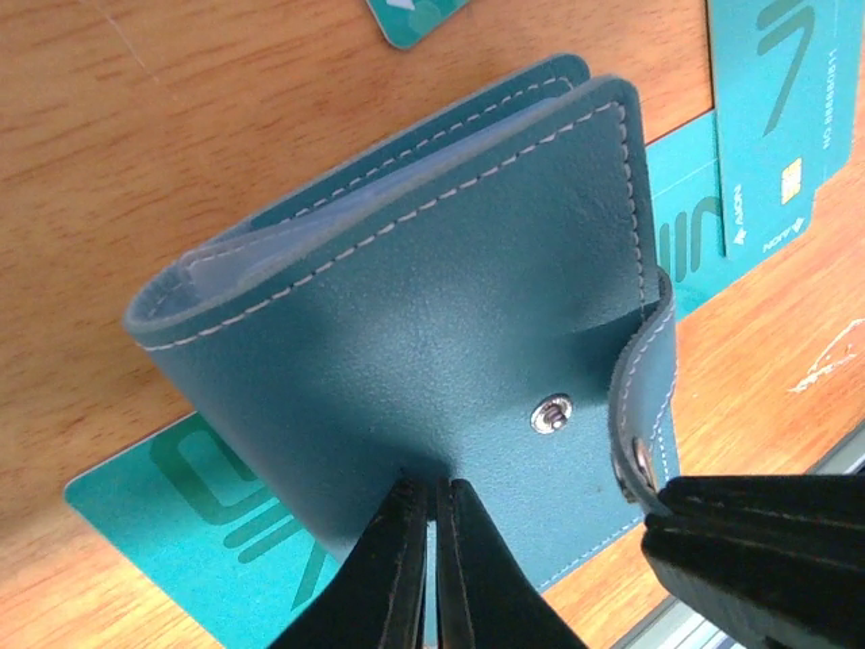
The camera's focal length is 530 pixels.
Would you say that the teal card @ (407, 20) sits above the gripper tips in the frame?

Yes.

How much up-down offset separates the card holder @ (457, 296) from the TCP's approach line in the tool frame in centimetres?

Looks like 4.2cm up.

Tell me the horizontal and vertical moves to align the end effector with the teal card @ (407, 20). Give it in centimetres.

Correction is 0.4cm left and 7.8cm up.

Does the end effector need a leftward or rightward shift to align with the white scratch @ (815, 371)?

Right!

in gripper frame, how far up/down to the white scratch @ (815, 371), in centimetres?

You'd move 3.9cm down.

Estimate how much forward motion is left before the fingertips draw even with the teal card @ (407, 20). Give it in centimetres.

Something like 1.7cm.

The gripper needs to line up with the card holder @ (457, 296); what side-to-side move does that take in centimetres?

It comes to 0.4cm right.

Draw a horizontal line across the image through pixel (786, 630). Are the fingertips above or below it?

In the image, the fingertips are above pixel (786, 630).

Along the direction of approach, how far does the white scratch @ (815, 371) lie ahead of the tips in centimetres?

The white scratch @ (815, 371): 11.3cm.

